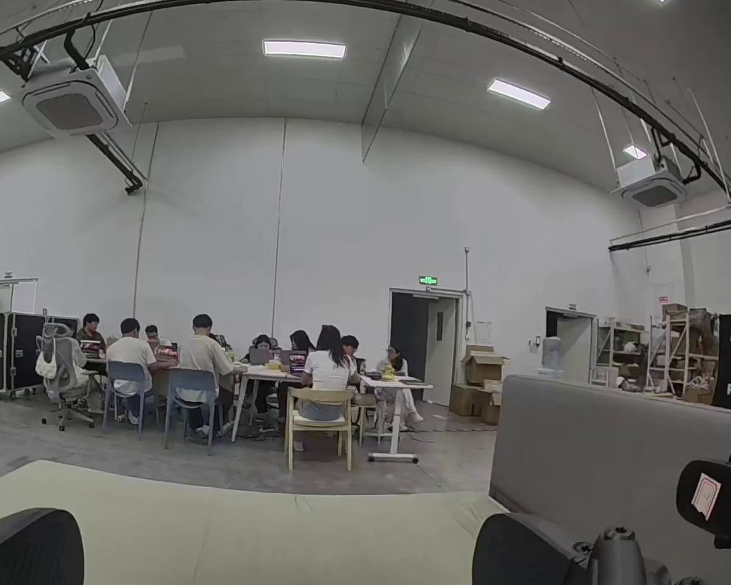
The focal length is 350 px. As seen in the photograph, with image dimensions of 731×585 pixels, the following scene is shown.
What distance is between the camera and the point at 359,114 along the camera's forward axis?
6.474m

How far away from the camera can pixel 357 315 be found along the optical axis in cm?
623.7

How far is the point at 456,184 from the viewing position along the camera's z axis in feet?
23.356

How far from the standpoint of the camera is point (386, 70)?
15.837 feet

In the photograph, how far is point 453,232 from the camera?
22.778ft

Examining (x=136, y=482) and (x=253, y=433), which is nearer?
(x=136, y=482)

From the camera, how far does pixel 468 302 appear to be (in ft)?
22.360

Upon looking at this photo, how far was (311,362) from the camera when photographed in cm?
290.1

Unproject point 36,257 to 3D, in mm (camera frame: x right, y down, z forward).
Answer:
(-6441, -1026, 4854)

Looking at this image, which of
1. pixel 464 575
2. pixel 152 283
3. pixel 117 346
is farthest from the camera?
pixel 152 283

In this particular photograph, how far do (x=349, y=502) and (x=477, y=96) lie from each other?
664.2cm

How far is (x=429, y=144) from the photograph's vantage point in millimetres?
7112

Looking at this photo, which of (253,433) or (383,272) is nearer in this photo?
(253,433)

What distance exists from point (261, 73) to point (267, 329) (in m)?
4.463

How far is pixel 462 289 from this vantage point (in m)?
6.824

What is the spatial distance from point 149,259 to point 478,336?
20.978 feet

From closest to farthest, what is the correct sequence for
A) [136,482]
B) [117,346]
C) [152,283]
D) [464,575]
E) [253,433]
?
[464,575], [136,482], [117,346], [253,433], [152,283]

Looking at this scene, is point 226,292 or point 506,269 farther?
point 506,269

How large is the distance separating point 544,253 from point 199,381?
7511 millimetres

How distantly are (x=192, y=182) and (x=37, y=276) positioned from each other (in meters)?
3.765

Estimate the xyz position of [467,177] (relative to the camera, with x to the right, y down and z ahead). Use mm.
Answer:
(2236, -2465, 7212)

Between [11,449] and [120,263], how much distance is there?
442.2cm

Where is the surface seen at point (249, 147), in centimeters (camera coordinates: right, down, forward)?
(-208.3, -286.5, 619.5)
